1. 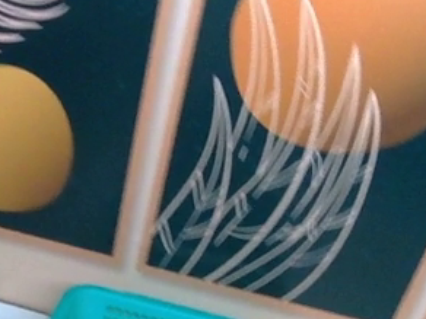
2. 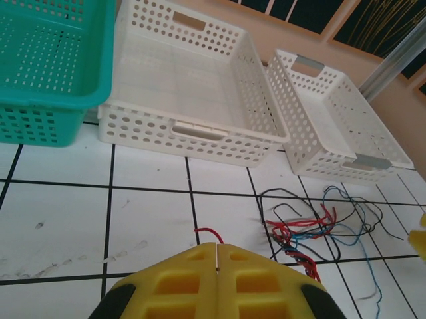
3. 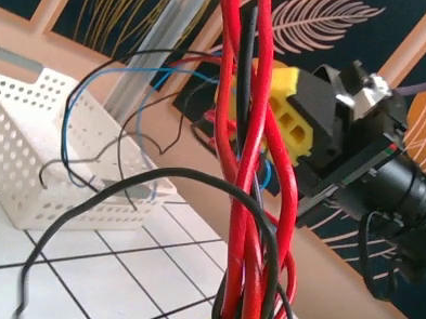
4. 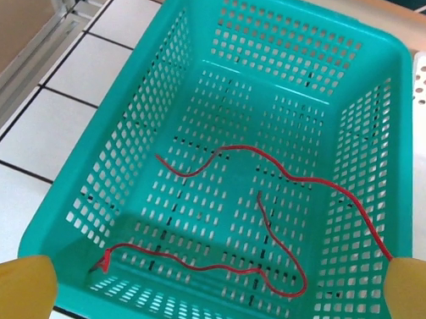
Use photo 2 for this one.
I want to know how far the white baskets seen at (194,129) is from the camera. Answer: It's 318 mm away.
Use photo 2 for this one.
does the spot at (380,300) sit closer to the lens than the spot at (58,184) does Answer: Nope.
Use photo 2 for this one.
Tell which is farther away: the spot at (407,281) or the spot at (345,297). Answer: That's the spot at (407,281).
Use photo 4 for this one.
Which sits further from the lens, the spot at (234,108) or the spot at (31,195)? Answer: The spot at (234,108) is the farther one.
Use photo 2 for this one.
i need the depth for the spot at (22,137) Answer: That's 280 mm.
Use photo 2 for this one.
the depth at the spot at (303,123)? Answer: The spot at (303,123) sits about 429 mm away.
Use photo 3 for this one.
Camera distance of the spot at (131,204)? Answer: Depth: 535 mm.
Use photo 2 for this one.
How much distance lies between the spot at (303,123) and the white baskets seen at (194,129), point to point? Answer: 206 mm
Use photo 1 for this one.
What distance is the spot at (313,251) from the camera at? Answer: I'd estimate 677 mm.
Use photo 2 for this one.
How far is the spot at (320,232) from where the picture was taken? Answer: Close to 383 mm.
